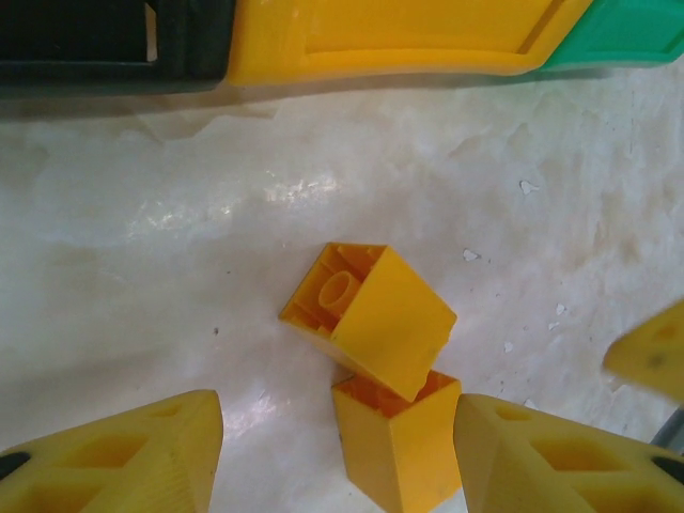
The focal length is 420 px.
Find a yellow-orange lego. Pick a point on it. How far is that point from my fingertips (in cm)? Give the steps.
Where the fingertips would meet: pixel (338, 413), depth ≈ 9.4 cm
Yellow-orange lego: pixel (369, 310), depth ≈ 11.7 cm
Forward = object depth - fingertip depth = 11.7 - 9.4 = 2.3 cm
Right of the fingertips ≈ 0.9 cm
Down from the fingertips ≈ -2.0 cm
Total distance = √(forward² + right² + down²) = √(2.3² + 0.9² + (-2.0)²) = 3.2 cm
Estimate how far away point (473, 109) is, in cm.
18.1
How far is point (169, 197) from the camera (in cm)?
11.6
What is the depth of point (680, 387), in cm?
11.8
